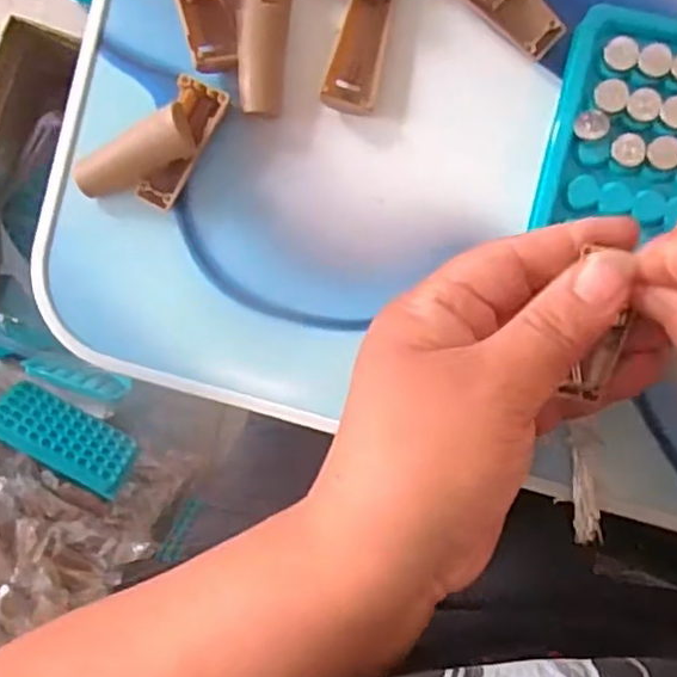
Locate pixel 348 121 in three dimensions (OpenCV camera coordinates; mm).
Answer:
(3, -83, 288)

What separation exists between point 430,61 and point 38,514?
47.2 cm

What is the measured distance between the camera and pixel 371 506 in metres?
0.207

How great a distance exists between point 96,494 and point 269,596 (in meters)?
0.449

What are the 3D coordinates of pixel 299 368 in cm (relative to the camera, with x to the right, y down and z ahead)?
(-1.6, 1.2, 29.2)

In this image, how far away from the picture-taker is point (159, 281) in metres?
0.293

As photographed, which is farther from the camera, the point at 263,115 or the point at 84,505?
the point at 84,505

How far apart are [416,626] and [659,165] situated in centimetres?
17.6

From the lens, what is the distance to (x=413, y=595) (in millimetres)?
216

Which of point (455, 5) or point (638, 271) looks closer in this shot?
point (638, 271)

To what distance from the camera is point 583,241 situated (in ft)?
0.795

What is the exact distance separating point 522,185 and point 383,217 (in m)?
0.053

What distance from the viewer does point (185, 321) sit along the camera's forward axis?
294 mm

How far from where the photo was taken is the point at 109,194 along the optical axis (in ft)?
0.946

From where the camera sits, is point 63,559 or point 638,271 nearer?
point 638,271

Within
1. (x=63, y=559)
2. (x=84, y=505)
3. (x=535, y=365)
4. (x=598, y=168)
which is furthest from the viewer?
(x=84, y=505)

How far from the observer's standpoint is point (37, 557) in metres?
0.566

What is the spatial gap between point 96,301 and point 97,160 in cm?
5.5

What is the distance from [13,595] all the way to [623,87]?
21.76 inches

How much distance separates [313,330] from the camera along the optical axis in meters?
0.291

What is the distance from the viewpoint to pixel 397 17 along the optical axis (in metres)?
0.284

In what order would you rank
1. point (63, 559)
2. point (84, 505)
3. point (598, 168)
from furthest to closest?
point (84, 505) > point (63, 559) > point (598, 168)

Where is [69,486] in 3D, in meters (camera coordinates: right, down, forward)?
(-0.234, 0.129, 0.633)
